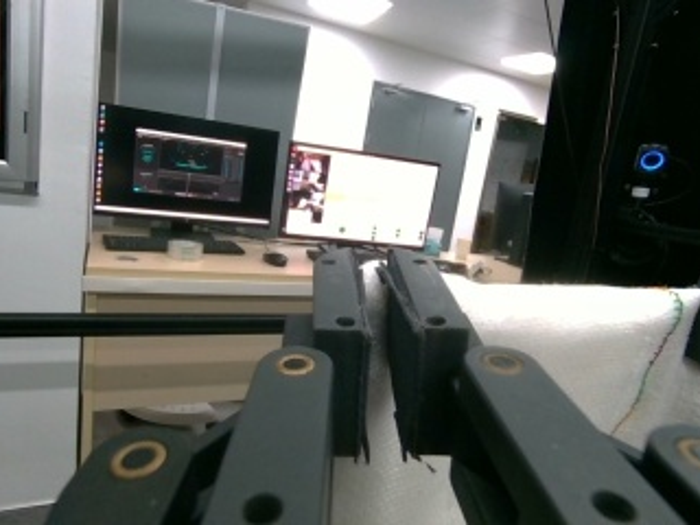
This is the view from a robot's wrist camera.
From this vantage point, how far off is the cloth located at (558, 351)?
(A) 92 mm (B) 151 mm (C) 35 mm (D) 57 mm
B

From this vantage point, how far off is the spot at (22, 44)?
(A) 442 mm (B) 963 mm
B

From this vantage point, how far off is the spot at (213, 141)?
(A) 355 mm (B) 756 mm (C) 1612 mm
C

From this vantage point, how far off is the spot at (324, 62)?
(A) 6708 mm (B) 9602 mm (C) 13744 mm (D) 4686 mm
D

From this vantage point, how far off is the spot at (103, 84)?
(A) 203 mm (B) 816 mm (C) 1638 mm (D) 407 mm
C

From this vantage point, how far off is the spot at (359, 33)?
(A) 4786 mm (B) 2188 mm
A

